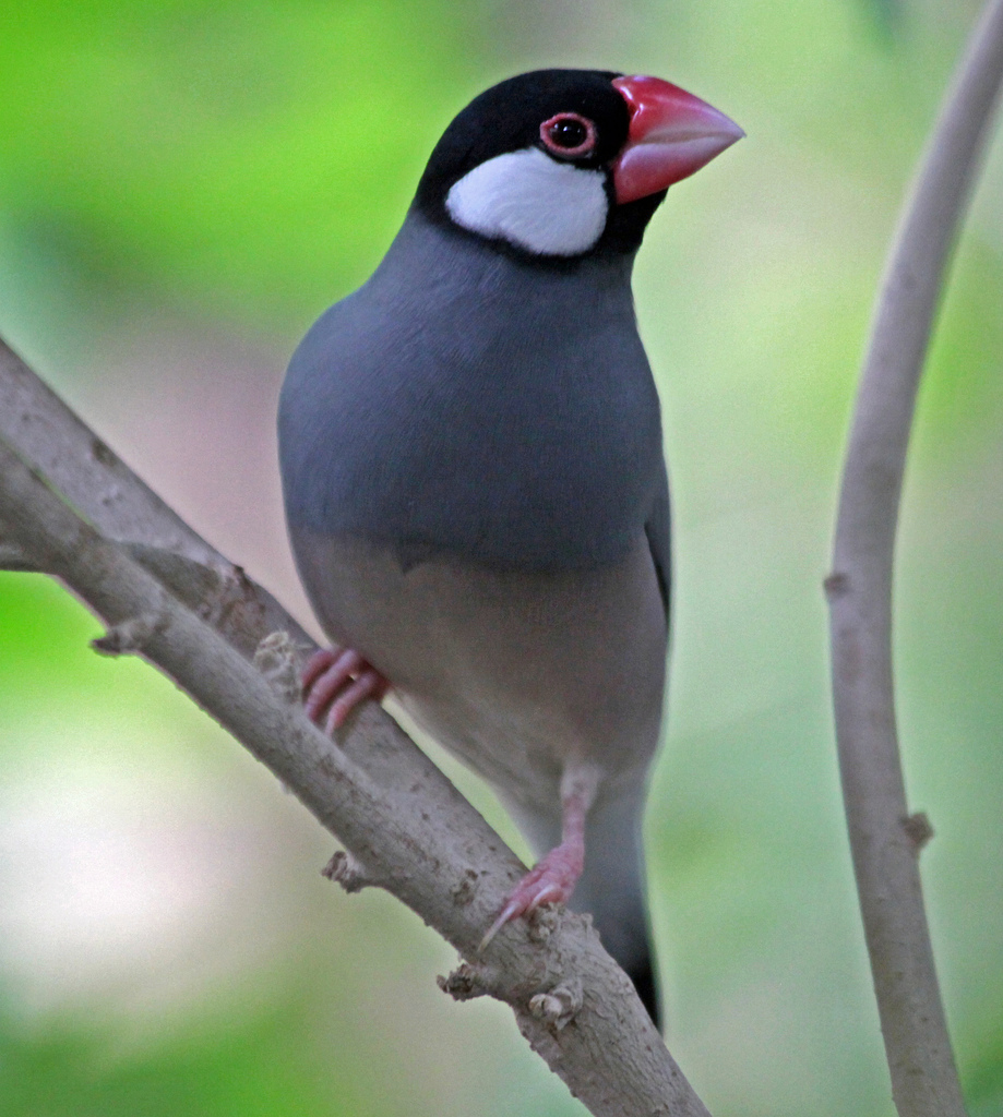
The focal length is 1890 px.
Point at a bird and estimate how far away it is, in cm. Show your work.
Location: (506, 478)
Endpoints: (506, 83), (506, 921)
Span in pixels = 921 - 83 = 838 px
Physical span ≈ 10.7 cm
Depth = focal length × physical span / span in pixels = 1890 × 10.7 / 838 = 24.1 cm
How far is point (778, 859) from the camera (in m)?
0.323
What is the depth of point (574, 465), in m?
0.233
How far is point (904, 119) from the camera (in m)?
0.345
